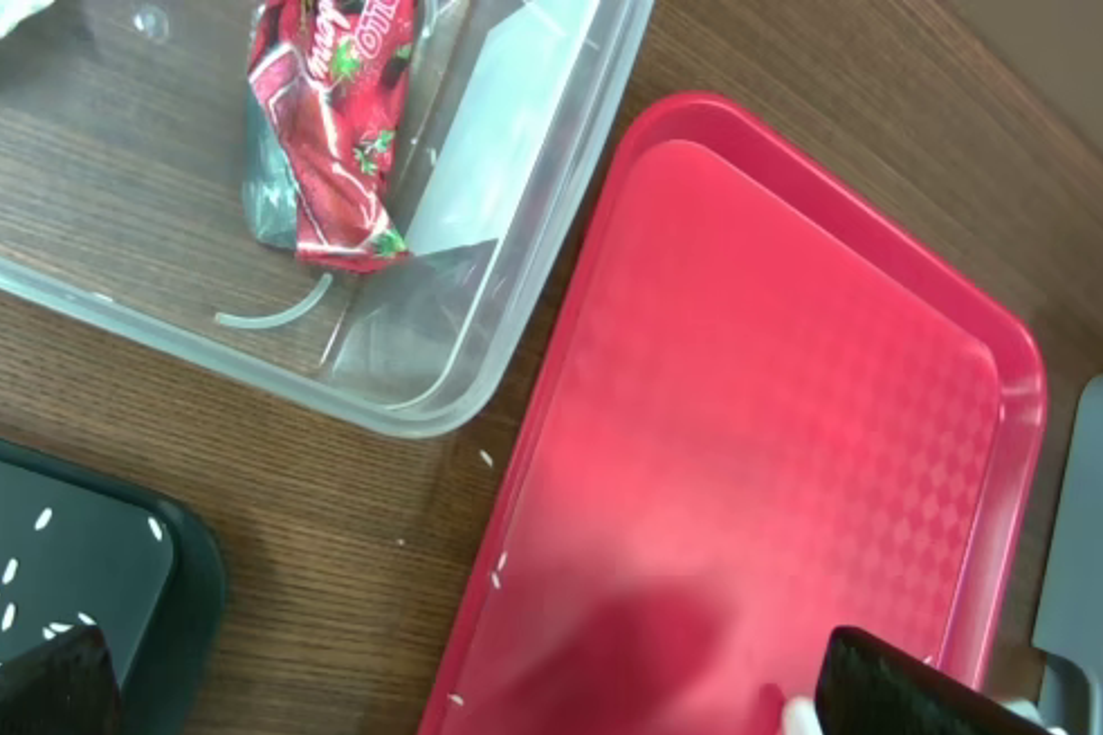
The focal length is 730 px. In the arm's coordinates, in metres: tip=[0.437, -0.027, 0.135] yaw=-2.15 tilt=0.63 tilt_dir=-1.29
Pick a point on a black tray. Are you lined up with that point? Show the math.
Black tray: pixel (160, 675)
Spot straight below the gripper: (269, 515)
Gap right in the image ~ -0.032 m
Gap up in the image ~ -0.045 m
Image right, in the arm's axes = (cos(yaw), sin(yaw)) = (cos(-2.15), sin(-2.15)) = (-0.547, -0.837)
Image up, in the arm's axes = (-sin(yaw), cos(yaw)) = (0.837, -0.547)
Move = gap right * image right + gap up * image up = -0.032 * (-0.547, -0.837) + (-0.045) * (0.837, -0.547) = (-0.020, 0.051) m
New position = tip + move = (0.437, -0.027) + (-0.020, 0.051) = (0.417, 0.024) m
Distance to move = sqrt((-0.020)**2 + 0.051**2) = 0.055 m
Lined up (within 0.02 m)? 0.055 >= 0.02, so no
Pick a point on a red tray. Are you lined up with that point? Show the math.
Red tray: pixel (769, 475)
Spot straight below the gripper: (269, 515)
Gap right in the image ~ 0.213 m
Gap up in the image ~ 0.005 m
Image right, in the arm's axes = (cos(yaw), sin(yaw)) = (cos(-2.15), sin(-2.15)) = (-0.547, -0.837)
Image up, in the arm's axes = (-sin(yaw), cos(yaw)) = (0.837, -0.547)
Move = gap right * image right + gap up * image up = 0.213 * (-0.547, -0.837) + 0.005 * (0.837, -0.547) = (-0.112, -0.181) m
New position = tip + move = (0.437, -0.027) + (-0.112, -0.181) = (0.325, -0.208) m
Distance to move = sqrt((-0.112)**2 + (-0.181)**2) = 0.213 m
Lined up (within 0.02 m)? 0.213 >= 0.02, so no
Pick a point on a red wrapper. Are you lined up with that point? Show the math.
Red wrapper: pixel (329, 70)
Spot straight below the gripper: (269, 515)
Gap right in the image ~ 0.009 m
Gap up in the image ~ 0.127 m
Image right, in the arm's axes = (cos(yaw), sin(yaw)) = (cos(-2.15), sin(-2.15)) = (-0.547, -0.837)
Image up, in the arm's axes = (-sin(yaw), cos(yaw)) = (0.837, -0.547)
Move = gap right * image right + gap up * image up = 0.009 * (-0.547, -0.837) + 0.127 * (0.837, -0.547) = (0.101, -0.077) m
New position = tip + move = (0.437, -0.027) + (0.101, -0.077) = (0.538, -0.104) m
Distance to move = sqrt(0.101**2 + (-0.077)**2) = 0.127 m
Lined up (within 0.02 m)? 0.127 >= 0.02, so no
